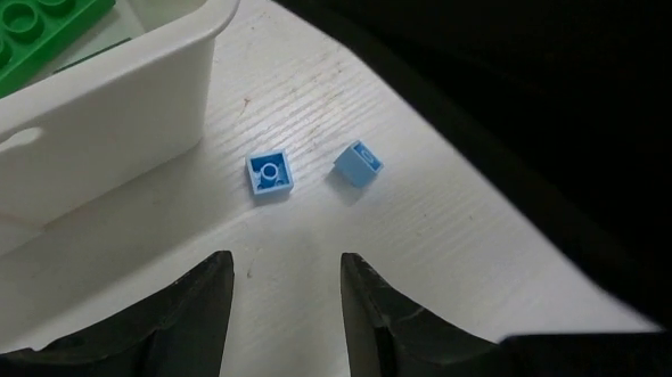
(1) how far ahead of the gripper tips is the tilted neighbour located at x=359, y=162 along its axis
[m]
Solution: About 0.045 meters, forward only.
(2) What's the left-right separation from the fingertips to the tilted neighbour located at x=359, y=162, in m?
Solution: It's 0.026 meters to the right.
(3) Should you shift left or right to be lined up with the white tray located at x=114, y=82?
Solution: Going by the photo, left.
